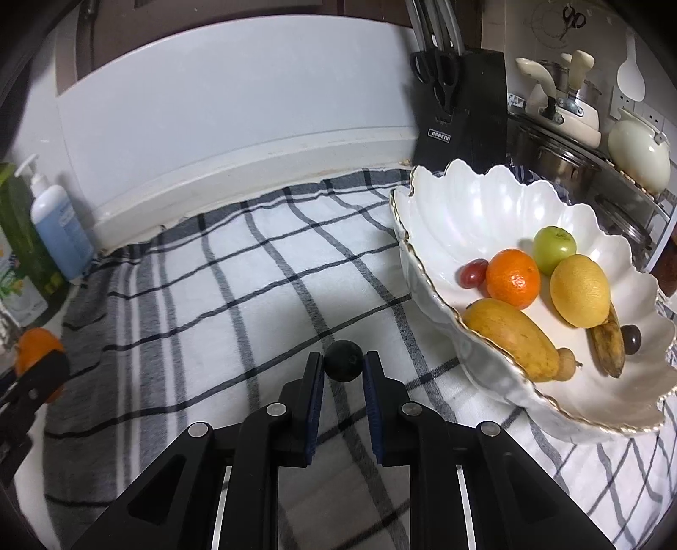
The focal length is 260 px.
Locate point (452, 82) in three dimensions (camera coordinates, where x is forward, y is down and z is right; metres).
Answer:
(0.233, -0.268, 0.141)

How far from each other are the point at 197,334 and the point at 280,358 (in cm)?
6.9

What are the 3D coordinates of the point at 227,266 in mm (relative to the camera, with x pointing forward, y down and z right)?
(220, -22, -104)

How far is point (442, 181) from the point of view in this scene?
216 mm

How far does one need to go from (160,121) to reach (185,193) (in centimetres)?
10.8

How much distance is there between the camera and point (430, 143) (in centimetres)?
33.3

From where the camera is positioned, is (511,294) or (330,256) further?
(330,256)

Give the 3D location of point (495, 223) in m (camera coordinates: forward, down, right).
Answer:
(0.233, -0.071, 0.160)

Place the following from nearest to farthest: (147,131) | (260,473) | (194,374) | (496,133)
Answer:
(260,473) < (194,374) < (147,131) < (496,133)

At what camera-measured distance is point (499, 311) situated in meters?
0.12

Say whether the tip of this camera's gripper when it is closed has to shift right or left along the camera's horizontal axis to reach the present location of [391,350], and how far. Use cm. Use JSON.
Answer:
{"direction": "right", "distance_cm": 3.0}

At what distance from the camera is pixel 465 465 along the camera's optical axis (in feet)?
0.20

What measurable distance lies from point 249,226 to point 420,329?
0.650ft

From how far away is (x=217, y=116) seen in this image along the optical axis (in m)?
0.24

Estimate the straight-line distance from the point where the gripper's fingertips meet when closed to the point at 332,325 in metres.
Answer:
0.05

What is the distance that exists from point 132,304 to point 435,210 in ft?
0.96

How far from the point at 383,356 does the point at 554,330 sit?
0.14 metres

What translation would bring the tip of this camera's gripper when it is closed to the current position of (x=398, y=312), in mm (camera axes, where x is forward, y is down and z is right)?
(55, -21, 39)

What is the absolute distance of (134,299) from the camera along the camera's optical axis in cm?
19.3

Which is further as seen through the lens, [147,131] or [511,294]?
[147,131]

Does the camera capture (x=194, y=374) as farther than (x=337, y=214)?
No

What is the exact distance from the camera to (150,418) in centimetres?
12.2

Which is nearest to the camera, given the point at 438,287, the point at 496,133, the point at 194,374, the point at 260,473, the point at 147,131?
the point at 260,473

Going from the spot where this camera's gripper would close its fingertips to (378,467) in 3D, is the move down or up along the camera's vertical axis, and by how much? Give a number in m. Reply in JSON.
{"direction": "down", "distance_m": 0.056}

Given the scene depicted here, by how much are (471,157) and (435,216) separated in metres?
0.21

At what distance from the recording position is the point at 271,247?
0.24 meters

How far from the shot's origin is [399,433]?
0.07m
